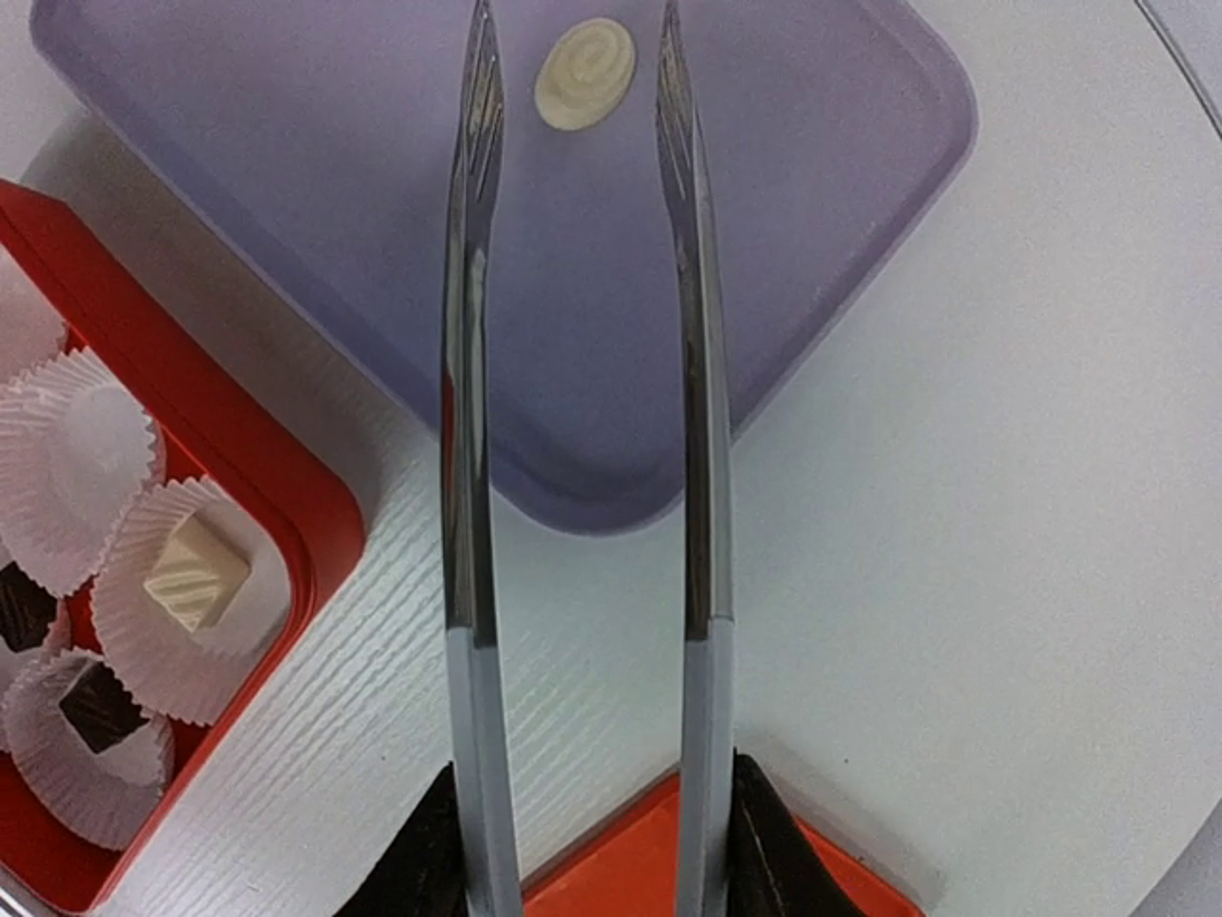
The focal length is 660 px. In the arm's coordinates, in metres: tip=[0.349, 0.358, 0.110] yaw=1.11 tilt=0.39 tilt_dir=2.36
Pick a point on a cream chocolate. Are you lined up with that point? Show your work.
Cream chocolate: pixel (193, 568)
Where the gripper would land: (549, 595)
Gap right in the image ≈ -0.108 m
Gap up in the image ≈ 0.015 m
Image right, in the arm's axes = (cos(yaw), sin(yaw)) = (cos(1.11), sin(1.11)) = (0.445, 0.896)
Image up, in the arm's axes = (-sin(yaw), cos(yaw)) = (-0.896, 0.445)
Move = gap right × image right + gap up × image up = -0.108 × (0.445, 0.896) + 0.015 × (-0.896, 0.445) = (-0.061, -0.090) m
New position = tip + move = (0.349, 0.358) + (-0.061, -0.090) = (0.288, 0.268) m
Distance to move = √((-0.061)² + (-0.090)²) = 0.109 m
Lined up (within 0.02 m)? 0.109 ≥ 0.02, so no
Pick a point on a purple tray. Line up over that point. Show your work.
Purple tray: pixel (842, 209)
Where the gripper would land: (549, 595)
Gap right in the image ≈ 0.099 m
Gap up in the image ≈ 0.123 m
Image right, in the arm's axes = (cos(yaw), sin(yaw)) = (cos(1.11), sin(1.11)) = (0.445, 0.896)
Image up, in the arm's axes = (-sin(yaw), cos(yaw)) = (-0.896, 0.445)
Move = gap right × image right + gap up × image up = 0.099 × (0.445, 0.896) + 0.123 × (-0.896, 0.445) = (-0.066, 0.143) m
New position = tip + move = (0.349, 0.358) + (-0.066, 0.143) = (0.283, 0.501) m
Distance to move = √((-0.066)² + 0.143²) = 0.157 m
Already lined up (within 0.02 m)? 0.157 ≥ 0.02, so no
